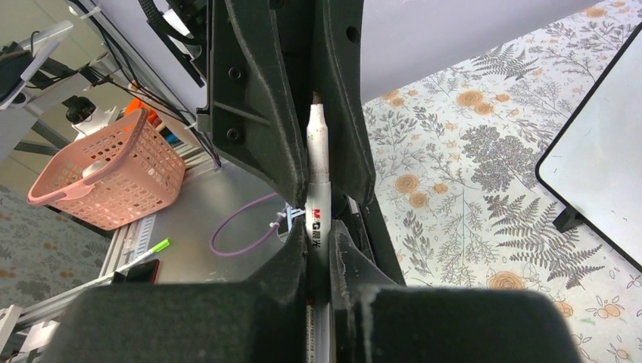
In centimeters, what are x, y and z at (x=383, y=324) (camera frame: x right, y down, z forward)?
(0.6, 1.4, 3.2)

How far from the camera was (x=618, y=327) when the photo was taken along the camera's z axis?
332 mm

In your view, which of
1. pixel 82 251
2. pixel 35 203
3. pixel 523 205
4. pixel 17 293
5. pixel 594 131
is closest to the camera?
pixel 594 131

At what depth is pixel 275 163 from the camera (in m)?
0.127

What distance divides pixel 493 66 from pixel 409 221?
379 millimetres

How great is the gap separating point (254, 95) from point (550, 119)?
54.2 centimetres

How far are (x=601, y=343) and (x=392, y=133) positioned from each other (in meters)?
0.427

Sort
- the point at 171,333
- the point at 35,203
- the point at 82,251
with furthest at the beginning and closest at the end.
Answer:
the point at 82,251
the point at 35,203
the point at 171,333

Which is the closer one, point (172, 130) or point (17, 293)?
point (172, 130)

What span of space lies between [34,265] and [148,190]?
154.2 centimetres

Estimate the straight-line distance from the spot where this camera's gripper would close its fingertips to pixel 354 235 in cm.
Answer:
37.6

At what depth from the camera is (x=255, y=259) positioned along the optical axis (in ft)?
1.862

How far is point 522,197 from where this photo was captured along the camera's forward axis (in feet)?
1.491

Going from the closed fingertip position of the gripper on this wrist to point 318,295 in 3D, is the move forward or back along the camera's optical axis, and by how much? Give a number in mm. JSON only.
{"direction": "back", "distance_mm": 39}

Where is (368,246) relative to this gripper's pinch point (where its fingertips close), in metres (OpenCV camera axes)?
(0.068, 0.075, 0.352)

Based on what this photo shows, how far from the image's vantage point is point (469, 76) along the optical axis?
2.122 feet

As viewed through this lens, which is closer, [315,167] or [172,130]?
[315,167]

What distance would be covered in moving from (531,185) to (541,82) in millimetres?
227

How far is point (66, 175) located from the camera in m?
0.791

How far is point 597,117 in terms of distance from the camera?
14.43 inches

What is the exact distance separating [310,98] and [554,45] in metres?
0.665

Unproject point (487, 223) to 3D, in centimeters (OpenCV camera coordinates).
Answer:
(22.6, 5.3, 45.1)

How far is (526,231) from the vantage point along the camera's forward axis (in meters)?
0.424

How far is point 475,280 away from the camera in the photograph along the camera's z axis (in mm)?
412

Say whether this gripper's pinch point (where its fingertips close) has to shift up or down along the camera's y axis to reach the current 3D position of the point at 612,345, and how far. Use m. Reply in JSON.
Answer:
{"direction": "down", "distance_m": 0.142}

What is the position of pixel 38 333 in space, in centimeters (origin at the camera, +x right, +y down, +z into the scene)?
(-61.2, 31.9, 69.4)
